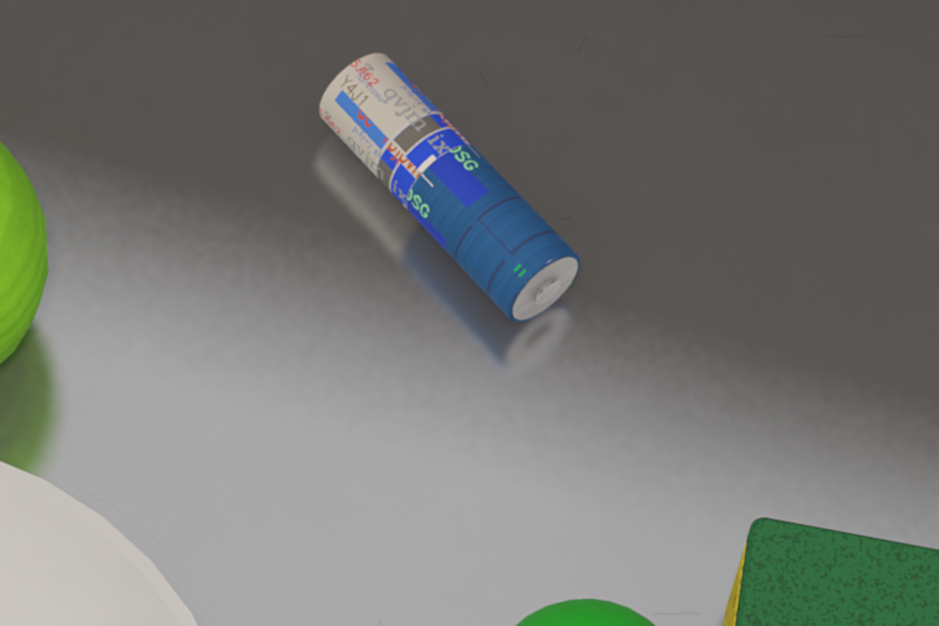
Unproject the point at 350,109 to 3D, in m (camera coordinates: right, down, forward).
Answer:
(-0.027, -0.047, 0.727)

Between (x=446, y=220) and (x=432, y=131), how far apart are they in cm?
2.2

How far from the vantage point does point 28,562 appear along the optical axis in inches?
25.62

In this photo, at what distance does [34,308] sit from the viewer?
0.68 meters

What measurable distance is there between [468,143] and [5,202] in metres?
0.12

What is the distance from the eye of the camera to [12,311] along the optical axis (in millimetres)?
668

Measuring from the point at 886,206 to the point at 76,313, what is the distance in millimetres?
191

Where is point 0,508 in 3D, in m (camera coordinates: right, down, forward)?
(-0.096, 0.040, 0.650)

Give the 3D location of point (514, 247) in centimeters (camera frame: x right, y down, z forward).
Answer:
(1.0, -1.4, 70.6)

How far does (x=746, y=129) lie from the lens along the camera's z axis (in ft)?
2.48

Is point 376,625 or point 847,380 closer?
point 376,625

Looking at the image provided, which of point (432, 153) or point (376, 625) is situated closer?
point (376, 625)

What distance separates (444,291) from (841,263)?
9.3 centimetres

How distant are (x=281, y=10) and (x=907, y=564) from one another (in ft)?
0.71

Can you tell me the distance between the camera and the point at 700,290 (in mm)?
728

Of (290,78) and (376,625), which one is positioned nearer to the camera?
(376,625)

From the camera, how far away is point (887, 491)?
2.304ft

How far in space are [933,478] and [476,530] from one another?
0.10 meters

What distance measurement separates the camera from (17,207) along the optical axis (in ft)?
2.19

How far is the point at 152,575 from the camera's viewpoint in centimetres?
63.6

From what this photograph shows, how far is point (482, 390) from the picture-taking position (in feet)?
2.33
